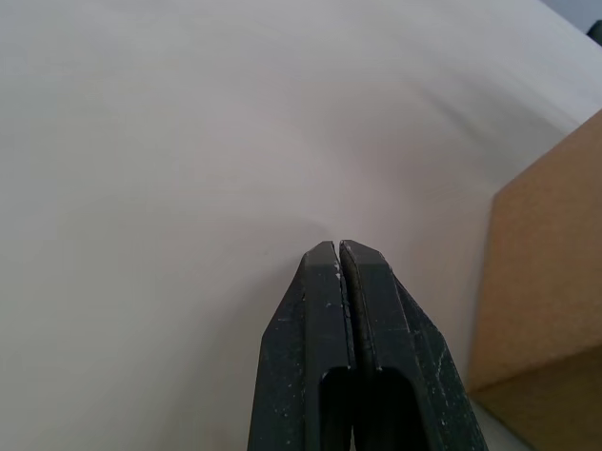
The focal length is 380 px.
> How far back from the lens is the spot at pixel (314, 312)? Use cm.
6.5 centimetres
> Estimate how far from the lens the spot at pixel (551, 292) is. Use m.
0.080 metres
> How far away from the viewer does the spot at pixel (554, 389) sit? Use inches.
3.0 inches
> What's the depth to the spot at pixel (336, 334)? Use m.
0.061 metres
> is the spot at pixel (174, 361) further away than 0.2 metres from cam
No
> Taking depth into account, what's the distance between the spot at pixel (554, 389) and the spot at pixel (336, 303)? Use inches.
2.0 inches
